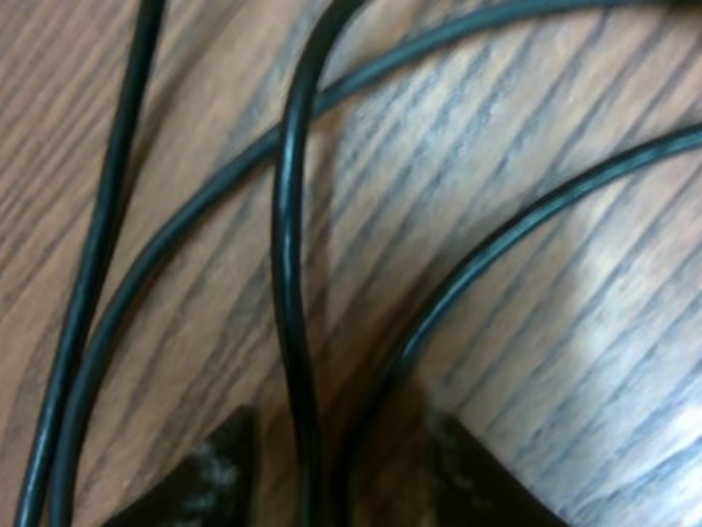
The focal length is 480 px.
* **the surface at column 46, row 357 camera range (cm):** 11.3
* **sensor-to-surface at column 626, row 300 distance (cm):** 9.0
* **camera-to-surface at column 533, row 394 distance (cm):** 9.4
